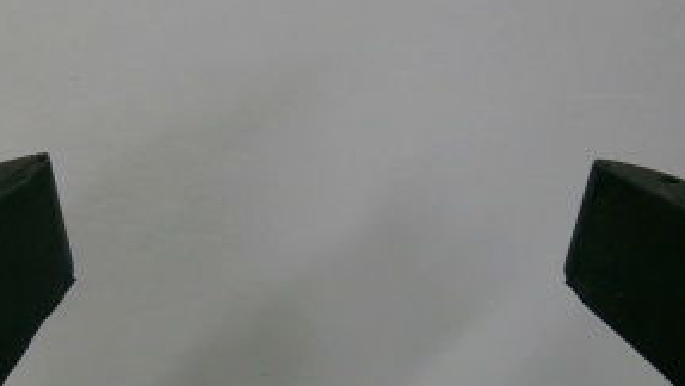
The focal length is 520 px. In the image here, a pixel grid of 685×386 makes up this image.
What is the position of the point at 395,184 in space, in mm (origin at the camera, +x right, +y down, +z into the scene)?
(17, -3, 178)

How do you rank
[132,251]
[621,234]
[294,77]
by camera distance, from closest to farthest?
1. [621,234]
2. [132,251]
3. [294,77]

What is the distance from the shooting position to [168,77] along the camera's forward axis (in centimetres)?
19.2

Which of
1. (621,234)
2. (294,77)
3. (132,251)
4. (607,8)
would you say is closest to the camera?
(621,234)

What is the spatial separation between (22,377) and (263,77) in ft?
0.422

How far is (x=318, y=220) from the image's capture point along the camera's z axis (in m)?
0.169

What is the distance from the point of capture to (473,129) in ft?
0.633

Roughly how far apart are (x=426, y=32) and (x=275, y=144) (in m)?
0.081

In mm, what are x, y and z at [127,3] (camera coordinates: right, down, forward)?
(-88, -78, 209)

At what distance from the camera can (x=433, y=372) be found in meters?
0.148

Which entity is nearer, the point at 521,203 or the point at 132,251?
the point at 132,251

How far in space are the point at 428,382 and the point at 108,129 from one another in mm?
135

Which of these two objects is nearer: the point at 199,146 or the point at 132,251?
the point at 132,251

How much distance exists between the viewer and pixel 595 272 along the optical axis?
0.291 feet

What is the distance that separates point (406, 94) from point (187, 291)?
0.352 feet

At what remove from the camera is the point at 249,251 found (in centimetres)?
16.1

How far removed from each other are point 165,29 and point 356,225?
11.1 cm

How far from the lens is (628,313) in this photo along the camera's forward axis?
0.271 feet

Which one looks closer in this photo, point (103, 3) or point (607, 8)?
point (103, 3)

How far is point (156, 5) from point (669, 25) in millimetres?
209

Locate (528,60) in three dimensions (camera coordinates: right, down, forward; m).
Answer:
(0.071, -0.051, 0.212)

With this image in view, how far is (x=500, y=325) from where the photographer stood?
0.517ft

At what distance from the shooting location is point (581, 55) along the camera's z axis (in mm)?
216
